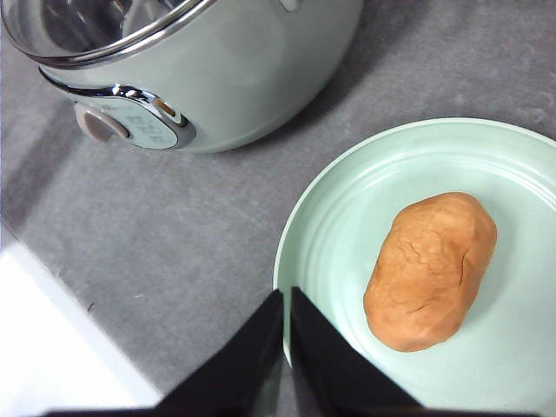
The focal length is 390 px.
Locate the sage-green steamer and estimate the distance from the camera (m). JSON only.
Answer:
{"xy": [226, 69], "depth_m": 0.234}

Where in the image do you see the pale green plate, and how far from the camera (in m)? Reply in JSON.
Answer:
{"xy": [340, 225], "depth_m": 0.272}

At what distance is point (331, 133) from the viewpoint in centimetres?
30.5

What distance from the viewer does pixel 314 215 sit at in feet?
0.89

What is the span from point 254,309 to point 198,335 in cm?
4.9

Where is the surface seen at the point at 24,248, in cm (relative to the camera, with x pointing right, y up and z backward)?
(-26.3, -4.2, -39.8)

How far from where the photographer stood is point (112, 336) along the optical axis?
0.32 m

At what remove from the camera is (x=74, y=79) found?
0.24 m

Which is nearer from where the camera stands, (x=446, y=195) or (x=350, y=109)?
(x=446, y=195)

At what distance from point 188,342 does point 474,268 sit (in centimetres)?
20.8

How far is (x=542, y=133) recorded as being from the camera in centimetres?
24.7

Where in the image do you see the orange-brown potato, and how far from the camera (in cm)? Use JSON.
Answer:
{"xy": [433, 270], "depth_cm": 19.2}

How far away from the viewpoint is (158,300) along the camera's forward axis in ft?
1.04

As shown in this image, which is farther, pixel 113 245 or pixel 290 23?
pixel 113 245

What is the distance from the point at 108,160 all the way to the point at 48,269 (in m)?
0.12

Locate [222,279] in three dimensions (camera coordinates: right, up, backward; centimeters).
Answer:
(-4.8, -5.5, -30.2)

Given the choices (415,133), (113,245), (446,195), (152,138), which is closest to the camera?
(446,195)

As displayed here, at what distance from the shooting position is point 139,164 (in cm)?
37.3

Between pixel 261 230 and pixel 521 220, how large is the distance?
0.17m

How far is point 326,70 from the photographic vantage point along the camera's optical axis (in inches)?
11.00
